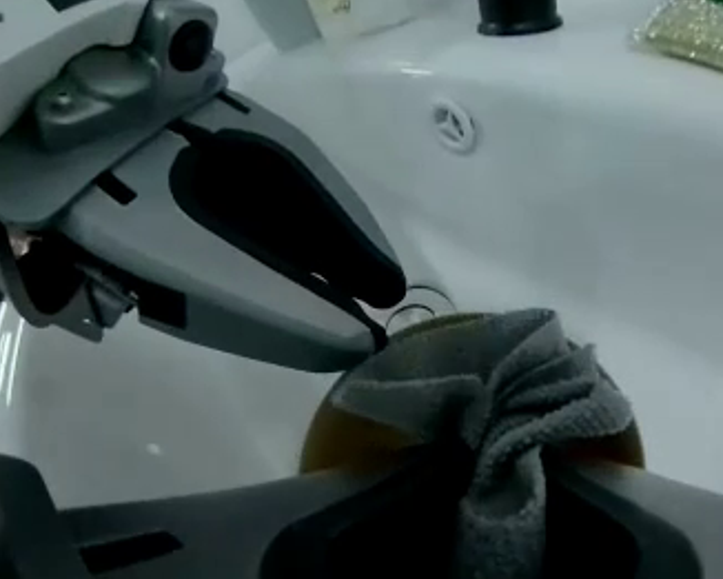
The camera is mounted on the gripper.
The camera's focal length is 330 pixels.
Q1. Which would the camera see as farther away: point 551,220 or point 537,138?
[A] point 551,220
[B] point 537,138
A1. [A]

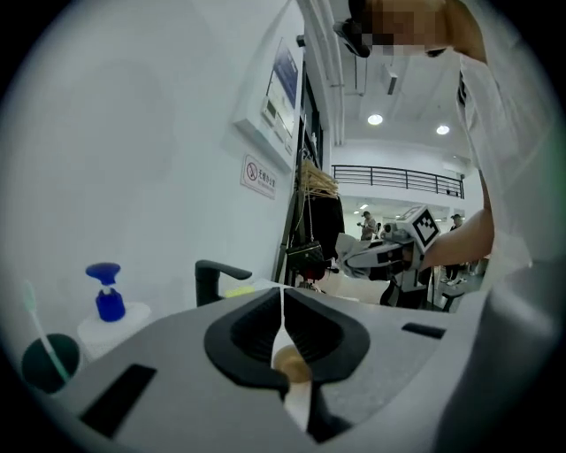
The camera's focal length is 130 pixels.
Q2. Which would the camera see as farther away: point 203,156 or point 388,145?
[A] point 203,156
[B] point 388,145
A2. [B]

